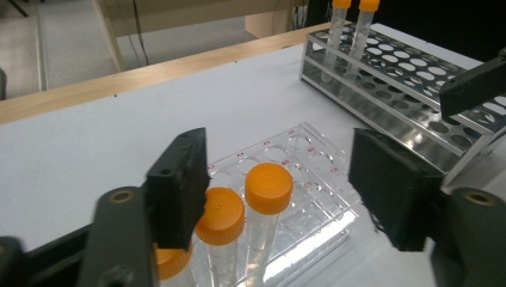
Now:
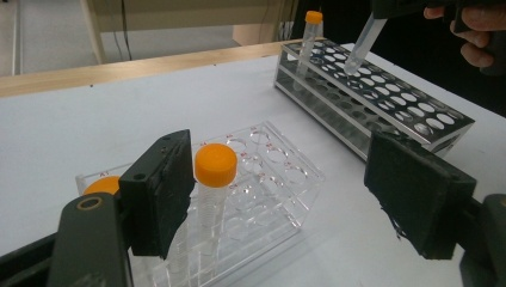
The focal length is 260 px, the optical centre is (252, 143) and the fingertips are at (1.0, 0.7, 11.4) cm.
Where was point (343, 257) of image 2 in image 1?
[399, 266]
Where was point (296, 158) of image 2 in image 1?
[343, 162]
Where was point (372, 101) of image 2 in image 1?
[415, 87]
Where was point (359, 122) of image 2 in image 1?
[401, 112]
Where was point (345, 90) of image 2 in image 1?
[382, 78]
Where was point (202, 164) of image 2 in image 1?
[254, 189]
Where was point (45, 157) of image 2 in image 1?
[79, 174]
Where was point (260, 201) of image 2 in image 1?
[310, 214]
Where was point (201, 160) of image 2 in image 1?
[252, 185]
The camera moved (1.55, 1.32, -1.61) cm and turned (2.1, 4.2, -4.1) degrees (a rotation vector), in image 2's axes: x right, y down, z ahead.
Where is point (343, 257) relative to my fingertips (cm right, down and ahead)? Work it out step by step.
Match in image 1: (399, 266)
Lens distortion: small
Corrected for the turn = (399, 266) rotated by (-2.1, -4.2, 4.1) degrees = (368, 283)
Shift in y = 283 - 257 = 26 px
Pixels from centre = 283 - 143 = 140 px
Depth = (focal length * move down - pixels from centre * move ahead) / shift = (260 * 1.32 - 140 * (-1.61)) / 26 = (343.2 - (-225.4)) / 26 = 568.6 / 26 = 21.9 cm
Right of the camera = (x - centre x) * depth / focal length = (343 - 252) * 21.9 / 260 = 7.7 cm
Down from the camera = (y - centre y) * depth / focal length = (257 - 143) * 21.9 / 260 = 9.6 cm
From the fingertips = (right, down, depth) - fingertips = (7.7, 9.6, 21.9) - (1.0, 0.7, 11.4) = (6.7, 8.9, 10.5) cm
Would the fingertips close on that exact spot? no
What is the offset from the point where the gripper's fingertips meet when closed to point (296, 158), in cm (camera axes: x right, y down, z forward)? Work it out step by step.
Match in image 1: (343, 162)
Lens distortion: small
Corrected for the turn = (343, 162) rotated by (-2.1, -4.2, 4.1) degrees = (321, 177)
Shift in x = 321 - 296 = 25 px
Pixels from centre = 321 - 252 = 69 px
Depth = (focal length * move right - pixels from centre * move ahead) / shift = (260 * 1.55 - 69 * (-1.61)) / 25 = (403 - (-111.09)) / 25 = 514.09 / 25 = 20.6 cm
Right of the camera = (x - centre x) * depth / focal length = (296 - 252) * 20.6 / 260 = 3.5 cm
Down from the camera = (y - centre y) * depth / focal length = (158 - 143) * 20.6 / 260 = 1.2 cm
From the fingertips = (right, down, depth) - fingertips = (3.5, 1.2, 20.6) - (1.0, 0.7, 11.4) = (2.5, 0.5, 9.2) cm
Would the fingertips close on that exact spot? no
